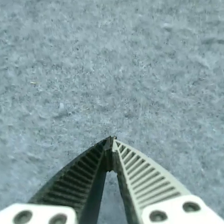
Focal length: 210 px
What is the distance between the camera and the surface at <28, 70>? 152 mm
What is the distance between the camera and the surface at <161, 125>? 133 mm
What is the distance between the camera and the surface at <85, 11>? 151 mm
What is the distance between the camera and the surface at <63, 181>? 91 mm
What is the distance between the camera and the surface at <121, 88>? 140 mm
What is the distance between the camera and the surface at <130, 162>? 102 mm
